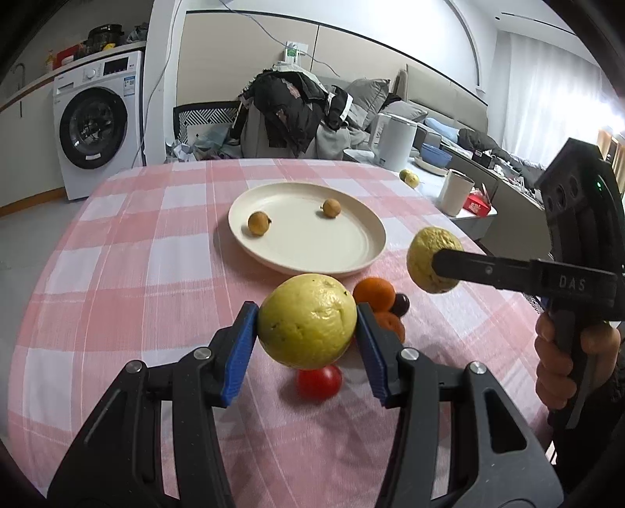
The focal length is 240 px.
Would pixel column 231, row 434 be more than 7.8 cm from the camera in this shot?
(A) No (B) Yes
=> B
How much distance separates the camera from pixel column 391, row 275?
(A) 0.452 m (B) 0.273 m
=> B
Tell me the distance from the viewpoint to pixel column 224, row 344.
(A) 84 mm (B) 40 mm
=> A
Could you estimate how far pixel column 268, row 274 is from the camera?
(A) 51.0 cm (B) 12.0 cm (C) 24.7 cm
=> C
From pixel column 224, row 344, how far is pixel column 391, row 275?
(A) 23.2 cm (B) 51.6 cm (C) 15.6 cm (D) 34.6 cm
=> A
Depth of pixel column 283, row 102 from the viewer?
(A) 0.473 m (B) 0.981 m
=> B
